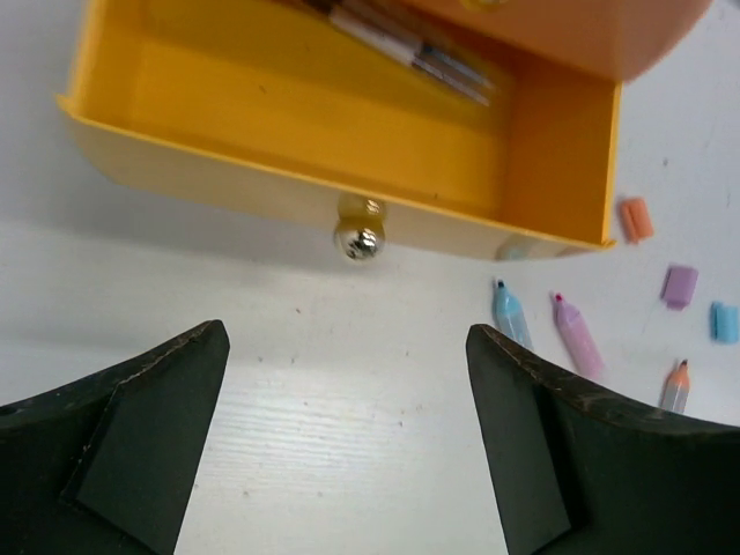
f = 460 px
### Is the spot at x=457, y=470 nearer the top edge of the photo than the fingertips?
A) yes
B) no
B) no

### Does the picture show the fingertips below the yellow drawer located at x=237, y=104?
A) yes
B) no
A) yes

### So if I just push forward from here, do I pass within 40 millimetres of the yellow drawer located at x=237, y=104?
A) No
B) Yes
A) No

